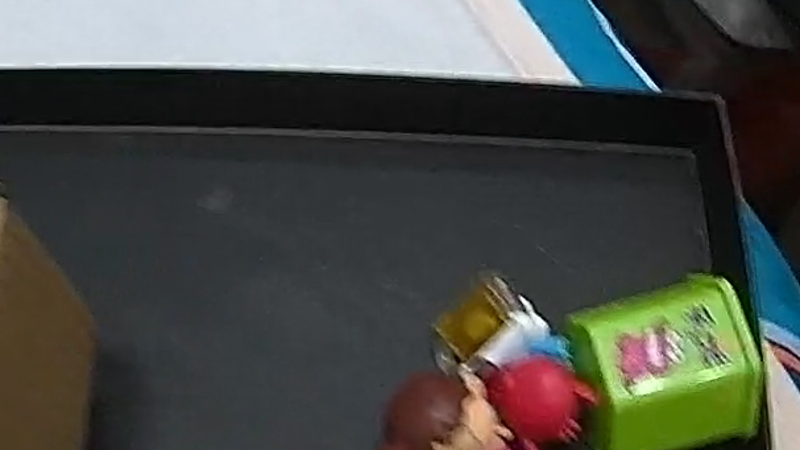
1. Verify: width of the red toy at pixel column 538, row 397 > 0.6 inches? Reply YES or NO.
YES.
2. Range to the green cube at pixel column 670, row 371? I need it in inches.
Roughly 10.9 inches.
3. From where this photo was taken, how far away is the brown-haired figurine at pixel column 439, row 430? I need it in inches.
That's 11.2 inches.
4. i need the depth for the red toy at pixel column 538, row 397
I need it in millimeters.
298 millimeters.
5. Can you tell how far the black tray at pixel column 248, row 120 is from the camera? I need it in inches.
Roughly 15.1 inches from the viewpoint.
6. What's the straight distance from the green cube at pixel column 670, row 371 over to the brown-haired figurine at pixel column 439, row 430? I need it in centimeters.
Best guess: 7.2 centimeters.
